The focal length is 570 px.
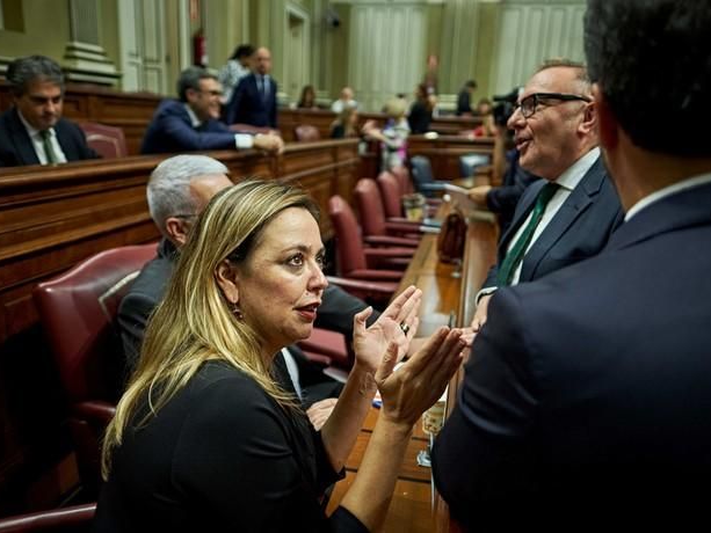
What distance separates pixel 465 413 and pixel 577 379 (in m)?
0.14

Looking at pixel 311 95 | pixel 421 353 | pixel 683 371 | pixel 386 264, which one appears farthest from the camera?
pixel 311 95

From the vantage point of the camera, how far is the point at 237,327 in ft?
3.48

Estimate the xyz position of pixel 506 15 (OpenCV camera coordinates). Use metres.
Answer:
(3.16, -5.27, 11.91)

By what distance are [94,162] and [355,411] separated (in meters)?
1.64

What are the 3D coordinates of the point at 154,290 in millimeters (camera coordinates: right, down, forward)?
(-564, 67, 1583)

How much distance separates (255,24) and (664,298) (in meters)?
9.95

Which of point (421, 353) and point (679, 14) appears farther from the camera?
point (421, 353)

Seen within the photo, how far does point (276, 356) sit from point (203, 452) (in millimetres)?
548

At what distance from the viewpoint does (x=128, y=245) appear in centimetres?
239

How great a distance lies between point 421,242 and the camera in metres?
3.34

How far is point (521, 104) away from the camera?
163 centimetres

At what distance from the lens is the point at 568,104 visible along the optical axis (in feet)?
5.10

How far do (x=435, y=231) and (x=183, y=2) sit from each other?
212 inches

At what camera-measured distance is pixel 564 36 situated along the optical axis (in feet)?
38.9

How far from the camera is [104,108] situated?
4777mm

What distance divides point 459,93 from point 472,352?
37.6 ft

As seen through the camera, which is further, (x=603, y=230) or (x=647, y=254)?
(x=603, y=230)

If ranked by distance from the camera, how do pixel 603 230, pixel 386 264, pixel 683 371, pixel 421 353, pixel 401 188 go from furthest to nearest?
pixel 401 188
pixel 386 264
pixel 603 230
pixel 421 353
pixel 683 371

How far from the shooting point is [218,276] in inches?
42.6

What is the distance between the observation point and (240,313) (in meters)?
1.13

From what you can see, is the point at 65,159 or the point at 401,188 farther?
the point at 401,188

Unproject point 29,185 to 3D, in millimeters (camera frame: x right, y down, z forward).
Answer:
(-1026, -253, 1768)
